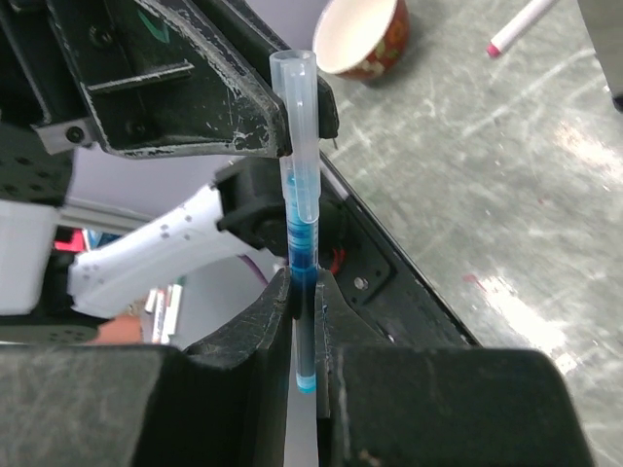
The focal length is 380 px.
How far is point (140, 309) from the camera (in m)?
0.804
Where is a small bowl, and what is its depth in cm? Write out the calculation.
Location: (362, 34)
Opposite edges: (313, 40), (407, 40)
Apparent size = 407 − 313 = 94 px
Actual size ≈ 11.1 cm
Depth = focal length × actual size ÷ apparent size = 380 × 11.1 ÷ 94 = 44.9 cm
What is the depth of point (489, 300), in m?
0.314
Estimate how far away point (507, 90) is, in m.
0.338
